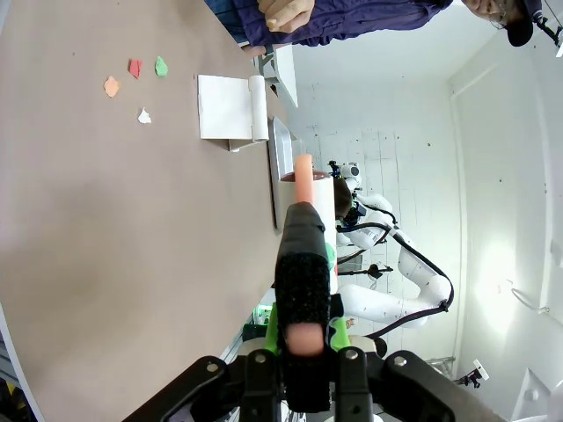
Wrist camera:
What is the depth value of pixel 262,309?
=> About 112 centimeters
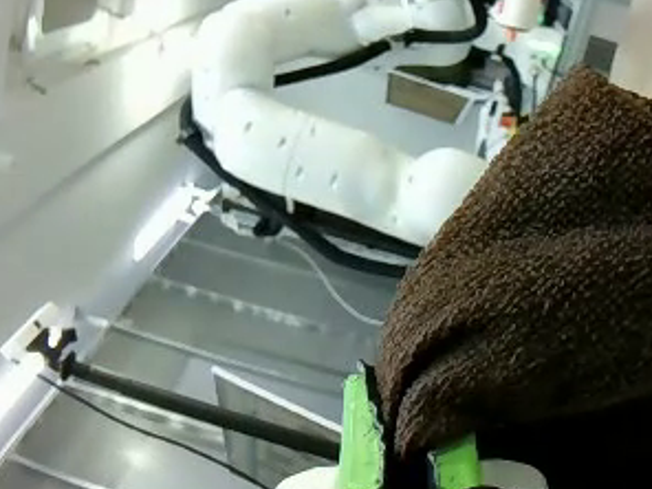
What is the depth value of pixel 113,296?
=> About 446 centimeters
